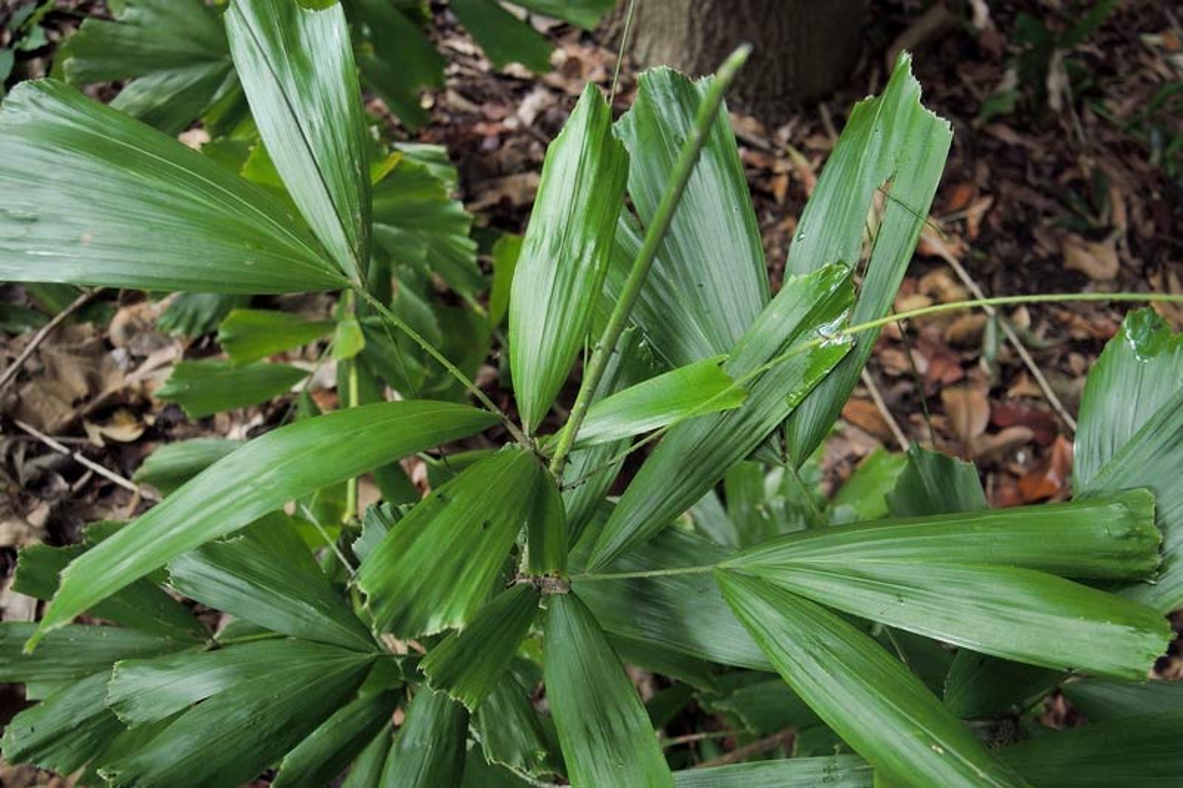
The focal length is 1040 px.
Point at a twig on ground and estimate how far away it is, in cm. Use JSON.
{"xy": [1012, 340], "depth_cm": 94.0}
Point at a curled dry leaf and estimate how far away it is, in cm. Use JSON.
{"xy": [966, 411], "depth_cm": 91.4}
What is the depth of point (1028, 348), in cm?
97.7
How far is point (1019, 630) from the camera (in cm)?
34.4
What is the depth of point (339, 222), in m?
0.39
